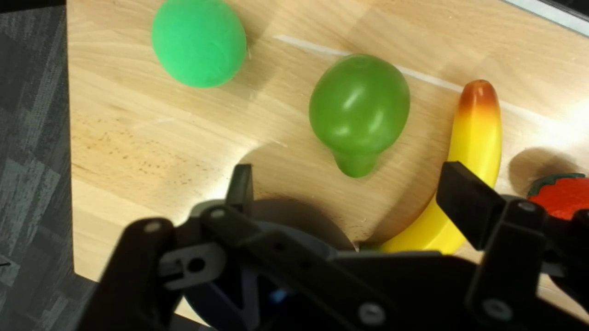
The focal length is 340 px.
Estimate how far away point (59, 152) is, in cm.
150.3
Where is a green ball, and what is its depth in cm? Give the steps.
Position in the image: (200, 43)
Edges: (152, 44), (246, 44)
Apparent size = 246 - 152 = 94 px
Physical size ≈ 5.7 cm
Depth = focal length * physical size / apparent size = 340 * 5.7 / 94 = 20.6 cm
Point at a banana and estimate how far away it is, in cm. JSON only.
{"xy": [476, 143], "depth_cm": 22.2}
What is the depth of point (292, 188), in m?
0.309
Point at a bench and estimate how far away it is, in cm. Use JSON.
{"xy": [138, 124], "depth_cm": 30.6}
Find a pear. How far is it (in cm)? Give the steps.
Position in the image: (361, 107)
Edges: (328, 148), (392, 65)
Apparent size = sqrt((392 - 328)^2 + (148 - 65)^2) = 105 px
Physical size ≈ 6.3 cm
Depth = focal length * physical size / apparent size = 340 * 6.3 / 105 = 20.4 cm
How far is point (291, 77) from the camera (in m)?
0.257
